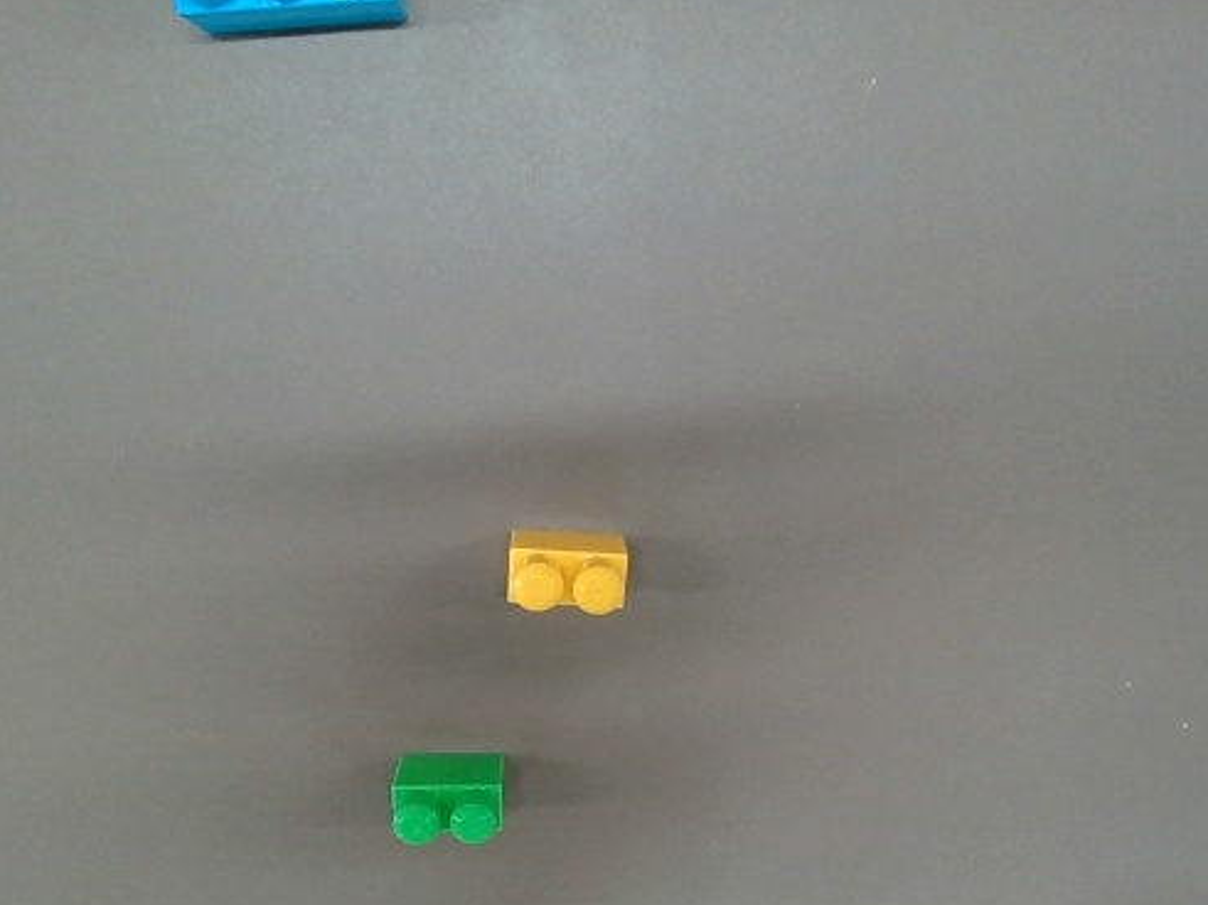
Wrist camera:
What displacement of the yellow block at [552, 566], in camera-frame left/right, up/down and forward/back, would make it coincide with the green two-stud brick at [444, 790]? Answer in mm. 64 millimeters left; 127 millimeters down; 54 millimeters forward.
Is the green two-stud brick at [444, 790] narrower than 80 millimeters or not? Yes.
